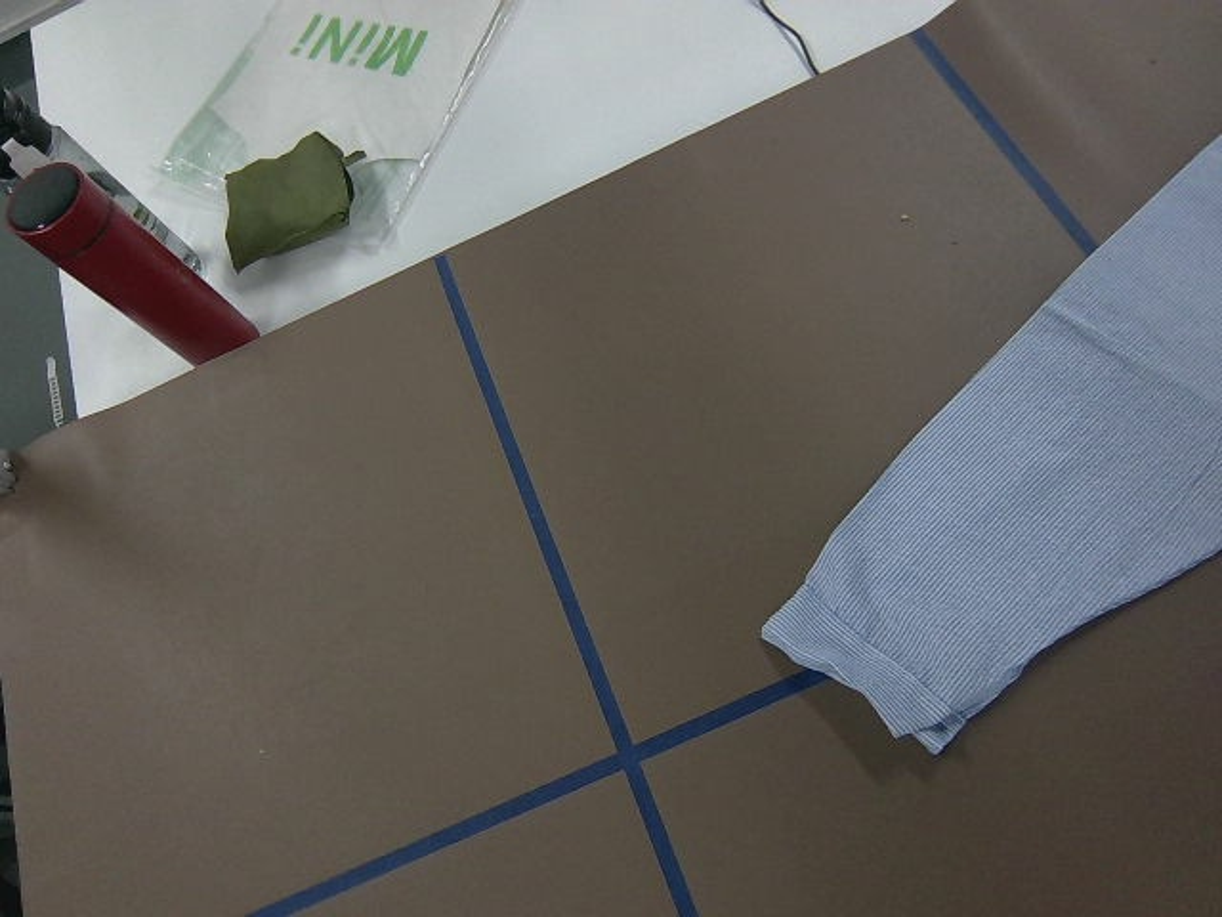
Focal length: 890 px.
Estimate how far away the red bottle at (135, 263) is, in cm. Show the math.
Real size ≈ 5.9 cm
Opposite edges: (106, 299), (156, 239)
Size in the image = √((156 - 106)² + (299 - 239)²) = 78 px
Distance = focal length × real size / size in the image = 890 × 5.9 / 78 = 67.3 cm
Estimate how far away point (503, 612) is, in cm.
56.6
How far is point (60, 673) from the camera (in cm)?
61.5
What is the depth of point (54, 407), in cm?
82.1
